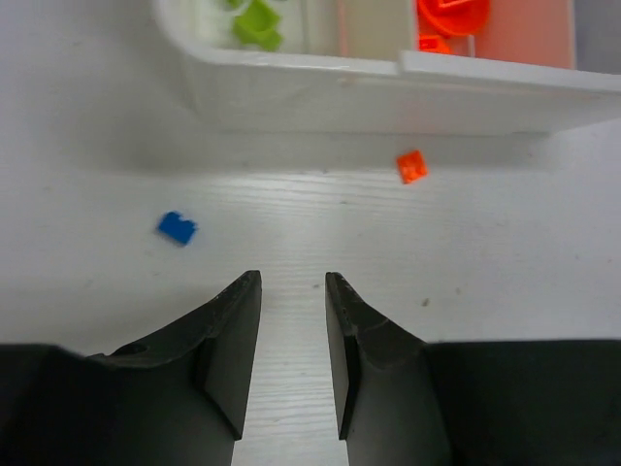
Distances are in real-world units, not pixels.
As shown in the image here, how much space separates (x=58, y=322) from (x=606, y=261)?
0.347 m

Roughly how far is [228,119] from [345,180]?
7.3cm

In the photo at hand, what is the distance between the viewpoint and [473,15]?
0.208 m

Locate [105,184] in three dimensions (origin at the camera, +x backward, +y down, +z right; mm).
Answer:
(-174, -25, -96)

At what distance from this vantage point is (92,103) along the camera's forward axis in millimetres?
172

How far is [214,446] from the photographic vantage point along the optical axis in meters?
0.081

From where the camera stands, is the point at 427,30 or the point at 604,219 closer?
the point at 427,30

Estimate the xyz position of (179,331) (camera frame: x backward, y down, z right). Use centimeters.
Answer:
(-8.7, 2.1, -3.1)

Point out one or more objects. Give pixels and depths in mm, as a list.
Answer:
- worktop (485, 262): 241 mm
- loose blue brick (177, 227): 178 mm
- loose orange brick (412, 167): 223 mm

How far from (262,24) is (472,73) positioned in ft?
0.321

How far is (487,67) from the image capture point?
12.5 cm

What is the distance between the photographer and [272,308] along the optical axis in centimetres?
19.8

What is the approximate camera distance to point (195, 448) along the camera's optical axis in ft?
0.237

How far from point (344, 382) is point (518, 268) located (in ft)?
0.673

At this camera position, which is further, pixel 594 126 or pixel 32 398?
pixel 594 126

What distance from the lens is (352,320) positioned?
95 millimetres

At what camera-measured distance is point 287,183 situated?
20.1 centimetres

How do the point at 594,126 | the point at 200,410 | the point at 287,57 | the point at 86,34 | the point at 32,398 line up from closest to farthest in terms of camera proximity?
the point at 32,398, the point at 200,410, the point at 287,57, the point at 86,34, the point at 594,126
